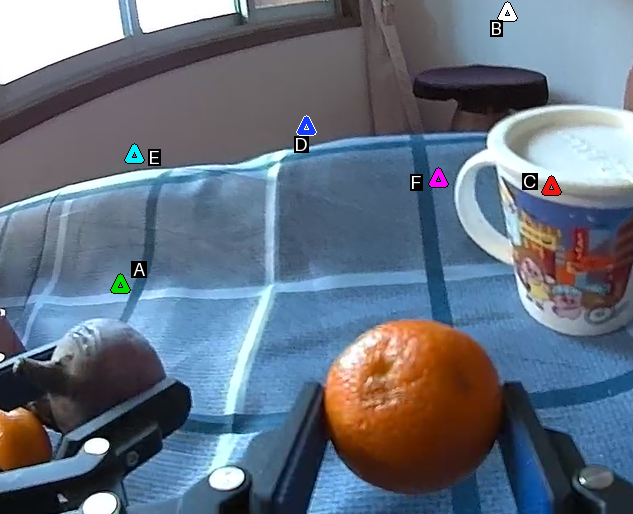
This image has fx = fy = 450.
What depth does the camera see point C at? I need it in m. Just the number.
0.15

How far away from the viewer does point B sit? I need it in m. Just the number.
1.89

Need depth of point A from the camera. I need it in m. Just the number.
0.32

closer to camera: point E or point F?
point F

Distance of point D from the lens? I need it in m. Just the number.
1.98

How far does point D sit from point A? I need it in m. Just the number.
1.78

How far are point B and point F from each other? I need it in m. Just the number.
2.20

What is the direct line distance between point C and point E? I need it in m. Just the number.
1.43

